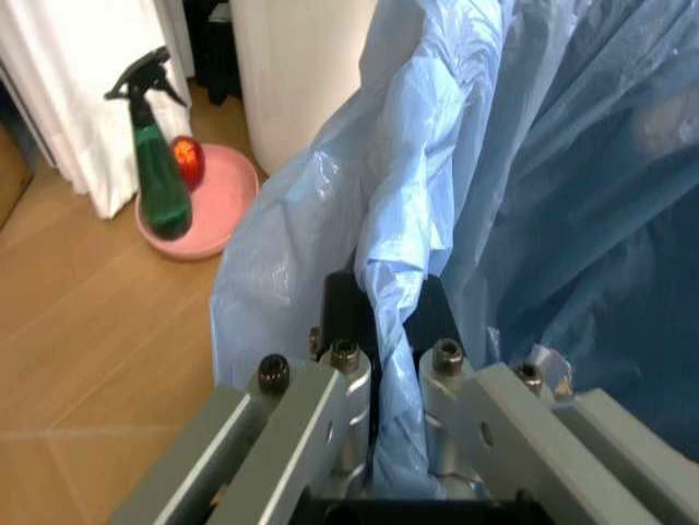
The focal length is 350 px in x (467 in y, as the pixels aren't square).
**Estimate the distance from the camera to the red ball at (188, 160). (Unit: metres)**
0.615 m

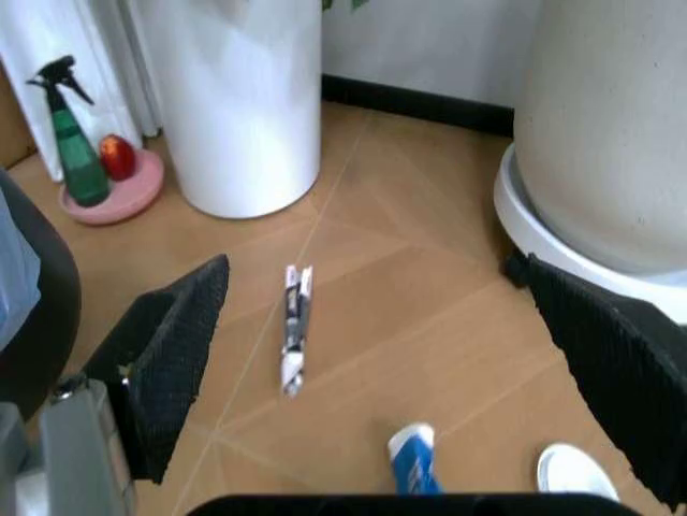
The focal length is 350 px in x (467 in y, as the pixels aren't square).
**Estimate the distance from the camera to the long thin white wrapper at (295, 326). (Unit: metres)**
0.527 m

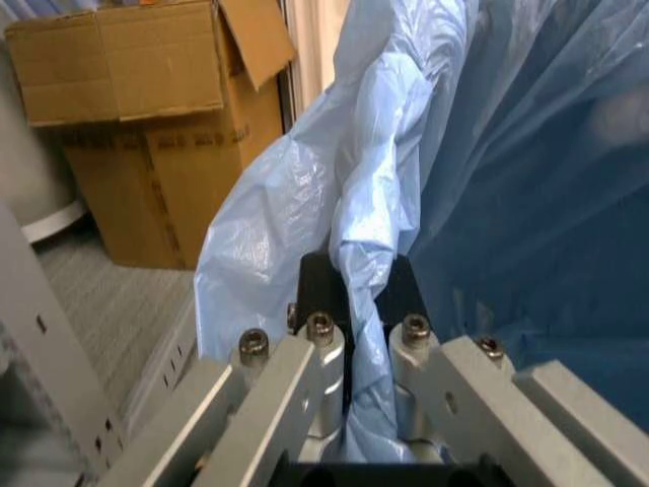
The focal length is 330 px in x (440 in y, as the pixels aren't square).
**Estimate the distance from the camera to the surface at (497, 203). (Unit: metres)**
0.205 m

